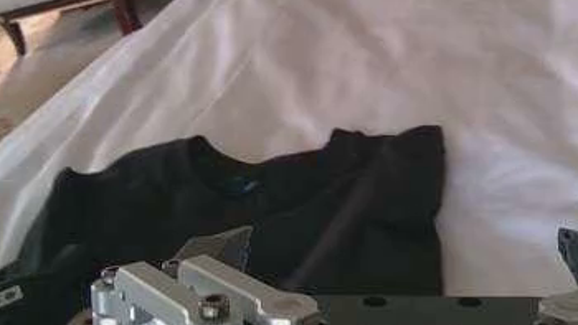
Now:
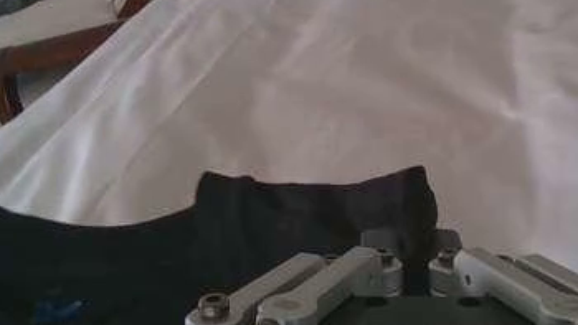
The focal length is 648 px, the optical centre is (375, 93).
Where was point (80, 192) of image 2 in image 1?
[232, 49]
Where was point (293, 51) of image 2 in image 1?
out of view
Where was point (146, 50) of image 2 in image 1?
out of view
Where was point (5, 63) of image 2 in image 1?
out of view
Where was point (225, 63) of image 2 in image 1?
out of view
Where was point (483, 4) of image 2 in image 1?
out of view
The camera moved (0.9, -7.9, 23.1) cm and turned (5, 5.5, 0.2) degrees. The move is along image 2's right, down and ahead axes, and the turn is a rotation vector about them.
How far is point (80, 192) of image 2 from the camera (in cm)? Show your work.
Match in image 1: (232, 49)
Lens distortion: small
With the camera's turn undone = (232, 49) rotated by (-5, -5.5, -0.2) degrees = (165, 106)
Parallax in y = 106 − 192 = -86 px
Pixels from centre = 106 − 93 = 13 px
Depth = (focal length × move down − pixels from centre × move ahead) ÷ parallax = (648 × (-7.9) − 13 × 23.1) ÷ (-86) = (-5119.2 − 300.3) ÷ (-86) = -5419.5 ÷ (-86) = 63.0 cm
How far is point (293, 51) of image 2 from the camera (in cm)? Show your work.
Match in image 1: out of view, so can't triangulate
Depth ≈ 81.8 cm
